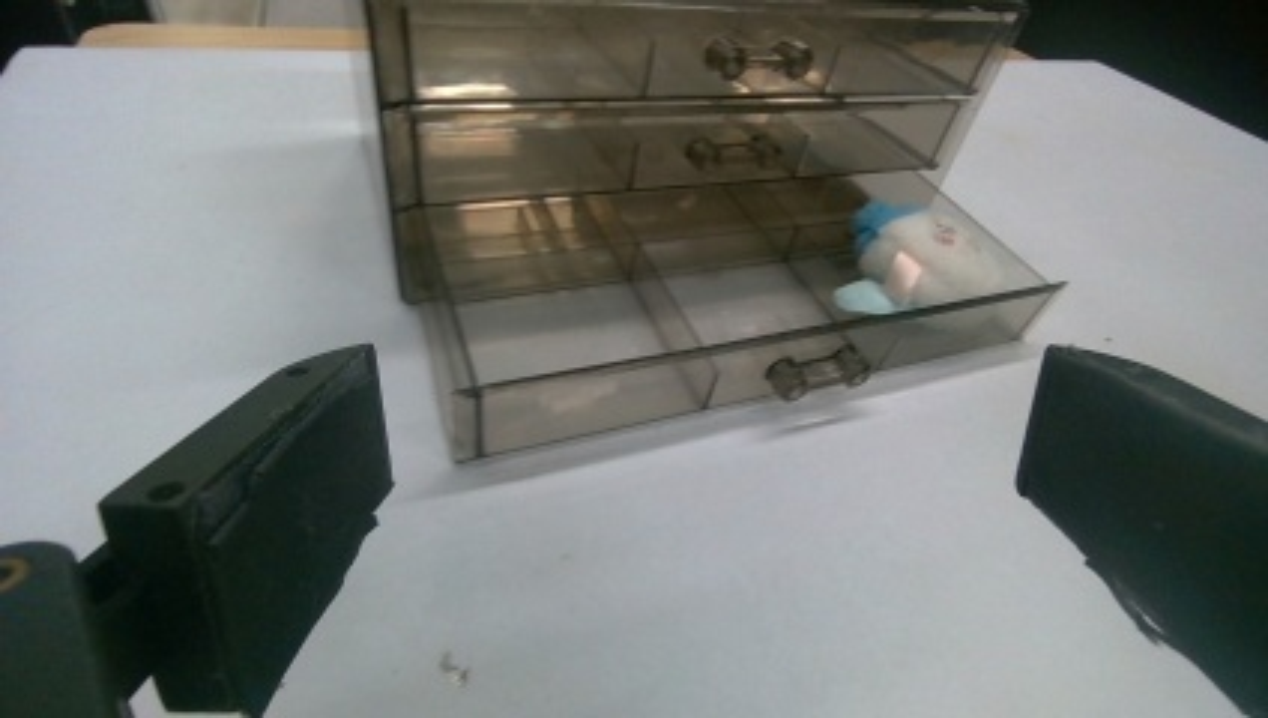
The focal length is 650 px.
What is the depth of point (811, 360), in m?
0.211
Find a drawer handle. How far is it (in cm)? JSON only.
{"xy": [841, 366], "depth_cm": 21.4}
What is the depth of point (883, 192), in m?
0.282
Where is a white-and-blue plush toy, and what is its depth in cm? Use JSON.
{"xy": [925, 264], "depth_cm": 22.5}
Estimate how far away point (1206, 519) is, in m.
0.066
